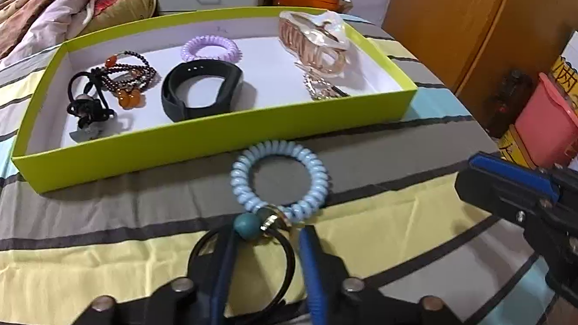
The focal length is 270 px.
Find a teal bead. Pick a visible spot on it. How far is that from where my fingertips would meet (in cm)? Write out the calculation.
Where the fingertips would meet: at (265, 234), depth: about 13.1 cm
Teal bead: at (247, 223), depth: about 12.1 cm
Forward = object depth - fingertip depth = 12.1 - 13.1 = -1.0 cm
Right of the fingertips: about -0.9 cm
Down from the fingertips: about -0.8 cm
Distance = sqrt(forward^2 + right^2 + down^2) = sqrt((-1.0)^2 + (-0.9)^2 + (-0.8)^2) = 1.6 cm
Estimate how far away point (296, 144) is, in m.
0.163
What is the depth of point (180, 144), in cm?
13.9
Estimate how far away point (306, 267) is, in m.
0.092
